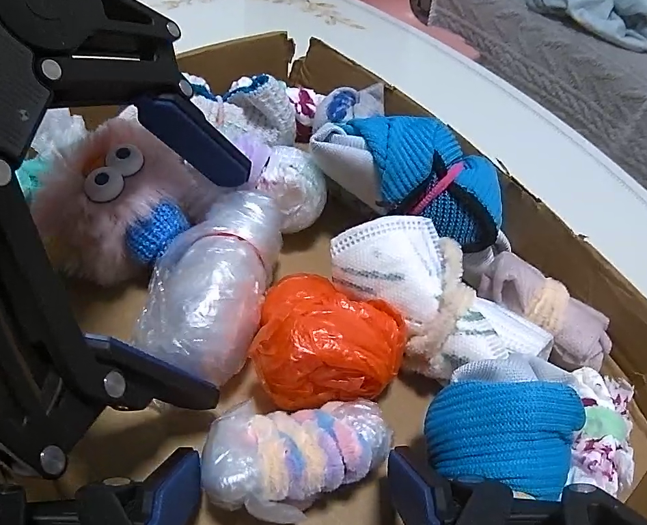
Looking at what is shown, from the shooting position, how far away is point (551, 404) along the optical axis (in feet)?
0.385

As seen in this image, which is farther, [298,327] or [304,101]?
[304,101]

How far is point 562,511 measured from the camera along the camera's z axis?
7.6cm

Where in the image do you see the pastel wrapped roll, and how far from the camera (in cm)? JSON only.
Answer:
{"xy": [298, 446], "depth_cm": 13.0}

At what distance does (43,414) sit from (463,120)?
0.927ft

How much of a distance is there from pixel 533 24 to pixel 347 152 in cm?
94.8

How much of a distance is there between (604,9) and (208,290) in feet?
3.353

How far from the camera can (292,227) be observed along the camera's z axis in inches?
7.53

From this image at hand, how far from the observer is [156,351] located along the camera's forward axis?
0.148 meters

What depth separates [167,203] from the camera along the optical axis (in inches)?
6.83

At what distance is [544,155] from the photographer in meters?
0.288

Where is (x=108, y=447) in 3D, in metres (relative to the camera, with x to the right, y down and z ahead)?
(-0.070, 0.058, 0.144)

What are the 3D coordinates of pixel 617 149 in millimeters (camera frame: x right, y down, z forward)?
(554, -238, 826)

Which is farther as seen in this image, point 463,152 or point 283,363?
point 463,152

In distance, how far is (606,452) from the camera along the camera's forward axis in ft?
0.422

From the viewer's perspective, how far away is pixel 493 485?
3.46 inches

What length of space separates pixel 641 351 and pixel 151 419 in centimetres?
18.6
